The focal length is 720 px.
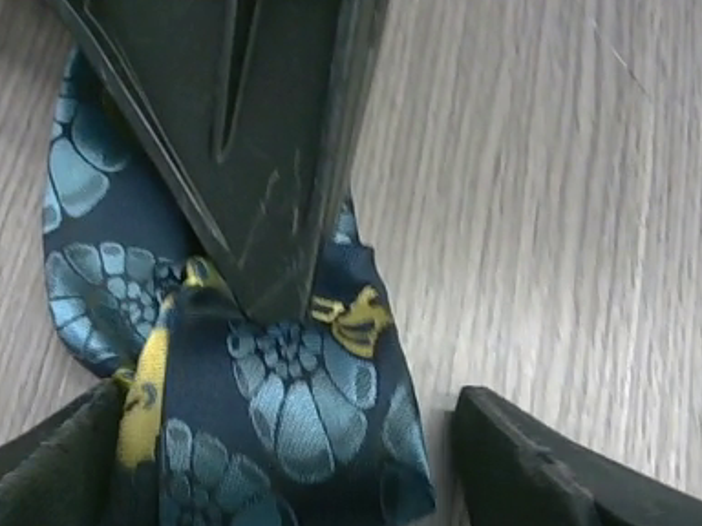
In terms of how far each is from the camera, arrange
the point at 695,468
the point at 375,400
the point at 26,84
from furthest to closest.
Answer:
the point at 26,84, the point at 695,468, the point at 375,400

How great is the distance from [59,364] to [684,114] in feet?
0.531

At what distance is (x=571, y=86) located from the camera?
187 mm

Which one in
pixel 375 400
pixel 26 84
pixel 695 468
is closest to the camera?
pixel 375 400

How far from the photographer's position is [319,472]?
0.118 m

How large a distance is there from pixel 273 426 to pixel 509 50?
121 millimetres

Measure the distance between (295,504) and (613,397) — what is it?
0.078m

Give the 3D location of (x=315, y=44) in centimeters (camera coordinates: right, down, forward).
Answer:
(-0.7, -4.0, 13.6)

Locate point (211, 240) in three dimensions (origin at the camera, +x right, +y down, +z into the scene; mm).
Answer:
(-26, -4, 134)

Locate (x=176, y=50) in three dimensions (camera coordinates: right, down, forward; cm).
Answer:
(-3.4, -4.1, 13.8)

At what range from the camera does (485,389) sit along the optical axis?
0.482 ft

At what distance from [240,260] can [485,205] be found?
0.218ft

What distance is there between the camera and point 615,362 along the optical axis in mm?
160

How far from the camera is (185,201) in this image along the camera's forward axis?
0.447 ft

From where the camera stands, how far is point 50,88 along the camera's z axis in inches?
7.01

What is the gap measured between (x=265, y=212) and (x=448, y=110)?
2.68 inches

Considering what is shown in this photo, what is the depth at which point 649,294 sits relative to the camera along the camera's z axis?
0.166 metres

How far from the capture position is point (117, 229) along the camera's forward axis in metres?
0.154

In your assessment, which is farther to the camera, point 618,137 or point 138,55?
point 618,137

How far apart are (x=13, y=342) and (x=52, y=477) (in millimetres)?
61

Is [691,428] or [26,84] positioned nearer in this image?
[691,428]

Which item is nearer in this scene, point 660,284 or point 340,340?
point 340,340

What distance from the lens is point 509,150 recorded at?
0.179 metres
